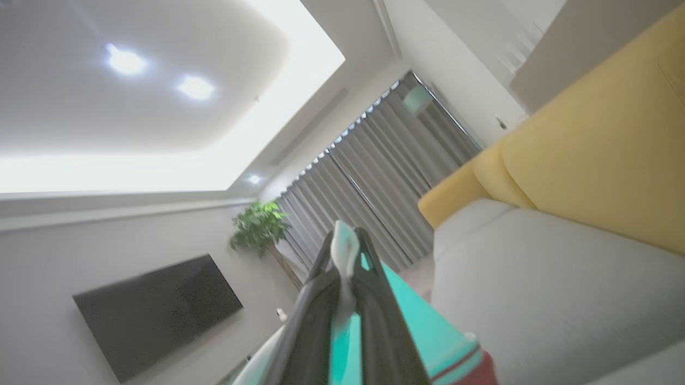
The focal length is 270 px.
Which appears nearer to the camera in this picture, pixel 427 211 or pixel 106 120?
pixel 106 120

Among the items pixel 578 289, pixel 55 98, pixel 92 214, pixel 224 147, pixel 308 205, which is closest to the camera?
pixel 578 289

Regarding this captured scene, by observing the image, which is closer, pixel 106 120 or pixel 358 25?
pixel 106 120

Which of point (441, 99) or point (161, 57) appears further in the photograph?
point (441, 99)

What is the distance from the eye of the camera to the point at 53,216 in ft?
7.241

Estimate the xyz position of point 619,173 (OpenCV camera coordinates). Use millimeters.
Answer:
(544, -39, 507)

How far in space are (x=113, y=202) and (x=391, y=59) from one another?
11.879ft

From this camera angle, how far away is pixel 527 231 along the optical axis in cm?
92.9

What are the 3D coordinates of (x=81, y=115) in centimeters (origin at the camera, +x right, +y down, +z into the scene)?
(-189.0, -56.1, 194.2)

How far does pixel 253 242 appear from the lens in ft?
11.448

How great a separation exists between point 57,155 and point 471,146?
160.26 inches

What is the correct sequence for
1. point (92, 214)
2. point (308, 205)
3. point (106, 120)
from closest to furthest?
point (106, 120)
point (92, 214)
point (308, 205)

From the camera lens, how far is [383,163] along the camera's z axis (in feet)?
12.457

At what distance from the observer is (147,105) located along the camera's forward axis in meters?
2.210

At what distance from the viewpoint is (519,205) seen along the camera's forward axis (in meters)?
1.504

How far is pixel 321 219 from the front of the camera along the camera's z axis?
4167 mm

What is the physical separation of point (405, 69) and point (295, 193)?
7.744 feet

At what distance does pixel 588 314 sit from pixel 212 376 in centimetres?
272.4

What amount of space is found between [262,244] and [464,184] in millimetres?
2570

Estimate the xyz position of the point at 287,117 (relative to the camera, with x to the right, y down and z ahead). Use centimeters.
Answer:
(-67.6, -91.5, 338.4)

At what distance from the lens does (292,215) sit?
436.6 centimetres

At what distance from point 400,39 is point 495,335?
3.173 metres

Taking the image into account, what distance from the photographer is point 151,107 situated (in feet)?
7.375
